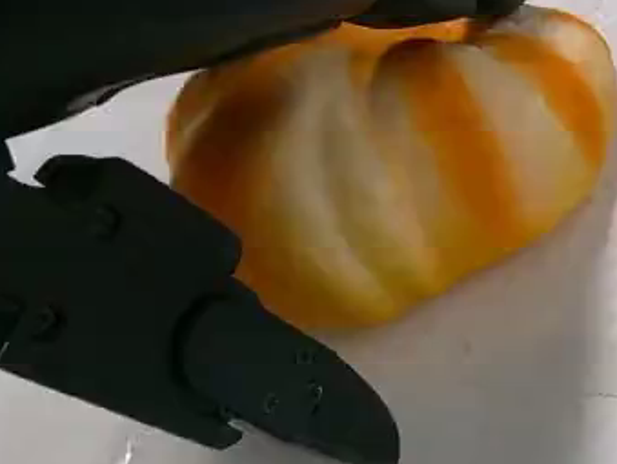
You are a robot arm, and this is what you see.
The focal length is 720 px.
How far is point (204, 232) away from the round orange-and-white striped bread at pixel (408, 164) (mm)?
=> 52mm
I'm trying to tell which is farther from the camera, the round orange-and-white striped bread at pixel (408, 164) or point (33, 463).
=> Point (33, 463)
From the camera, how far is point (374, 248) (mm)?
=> 139mm
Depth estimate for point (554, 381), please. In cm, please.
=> 13.5cm
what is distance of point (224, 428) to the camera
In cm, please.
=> 10.4cm
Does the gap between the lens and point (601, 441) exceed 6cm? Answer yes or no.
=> Yes
